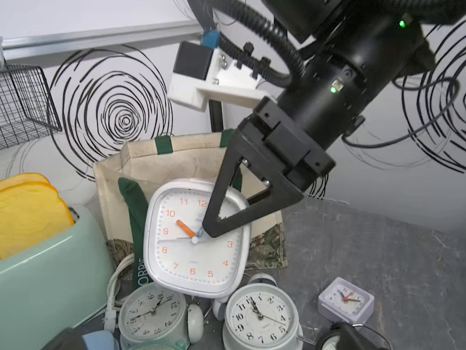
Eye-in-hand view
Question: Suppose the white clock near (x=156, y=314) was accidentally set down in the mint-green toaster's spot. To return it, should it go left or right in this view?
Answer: Right.

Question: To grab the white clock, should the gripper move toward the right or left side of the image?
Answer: Left.

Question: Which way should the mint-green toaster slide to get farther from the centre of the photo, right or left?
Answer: Left.

